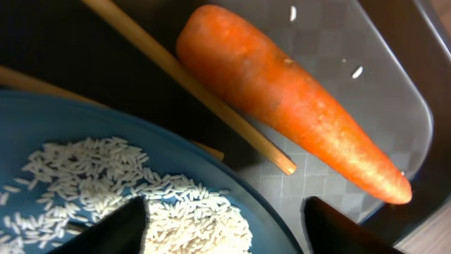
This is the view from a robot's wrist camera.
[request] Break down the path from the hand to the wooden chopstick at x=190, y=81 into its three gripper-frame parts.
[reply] 1.5 cm to the left, 4.6 cm up, 2.9 cm forward.
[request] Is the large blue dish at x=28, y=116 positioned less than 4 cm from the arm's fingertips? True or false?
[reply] False.
